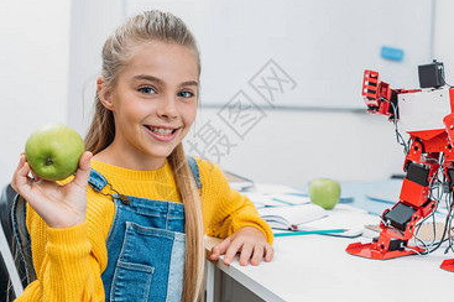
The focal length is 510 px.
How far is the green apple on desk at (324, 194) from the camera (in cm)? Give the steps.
Endpoints: (308, 194), (341, 194)
Physical span ≈ 9.1 cm
Span in the image = 341 − 308 = 33 px
Depth = focal length × physical span ÷ span in the image = 510 × 9.1 ÷ 33 = 140.6 cm
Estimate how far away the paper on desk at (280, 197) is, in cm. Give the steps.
Endpoints: (247, 197), (306, 193)
Physical span ≈ 18.0 cm
Span in the image = √((306 − 247)² + (197 − 193)²) = 59 px
Depth = focal length × physical span ÷ span in the image = 510 × 18.0 ÷ 59 = 155.6 cm
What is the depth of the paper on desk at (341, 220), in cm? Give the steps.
Endpoints: (296, 229), (377, 221)
Physical span ≈ 20.6 cm
Span in the image = √((377 − 296)² + (229 − 221)²) = 81 px
Depth = focal length × physical span ÷ span in the image = 510 × 20.6 ÷ 81 = 129.7 cm
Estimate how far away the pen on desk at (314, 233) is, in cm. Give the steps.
Endpoints: (273, 234), (347, 230)
Physical span ≈ 16.7 cm
Span in the image = √((347 − 273)² + (234 − 230)²) = 74 px
Depth = focal length × physical span ÷ span in the image = 510 × 16.7 ÷ 74 = 115.1 cm
